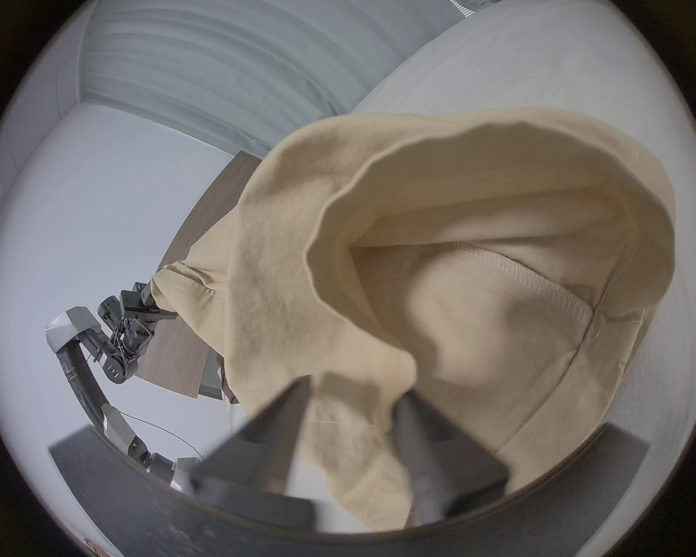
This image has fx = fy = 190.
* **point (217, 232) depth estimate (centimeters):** 18.7
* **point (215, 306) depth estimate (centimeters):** 19.0
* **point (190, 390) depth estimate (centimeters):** 62.9
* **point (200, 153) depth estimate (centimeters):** 96.7
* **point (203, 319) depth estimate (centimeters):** 18.0
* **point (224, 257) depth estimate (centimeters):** 18.3
